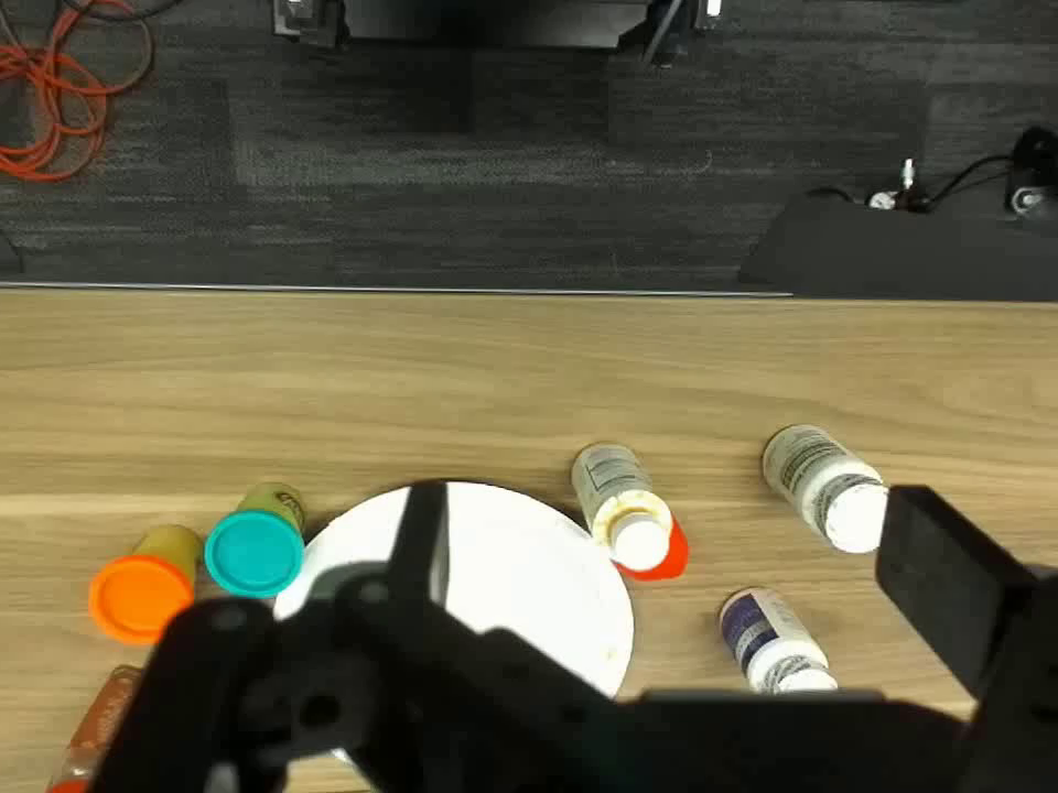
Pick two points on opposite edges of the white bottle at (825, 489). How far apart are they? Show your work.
Physical size ≈ 4.5 cm
Endpoints: (802, 520), (853, 454)
Size in pixels = √((853 − 802)² + (520 − 454)²) = 83 px
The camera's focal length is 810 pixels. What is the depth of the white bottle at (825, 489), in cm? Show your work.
Depth = focal length × physical size ÷ size in pixels = 810 × 4.5 ÷ 83 = 43.9 cm
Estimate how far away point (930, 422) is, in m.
0.494
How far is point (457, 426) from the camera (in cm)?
47.1
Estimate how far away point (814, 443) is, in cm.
46.2
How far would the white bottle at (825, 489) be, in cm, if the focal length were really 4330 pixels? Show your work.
Depth = focal length × physical size ÷ size in pixels = 4330 × 4.5 ÷ 83 = 234.8 cm
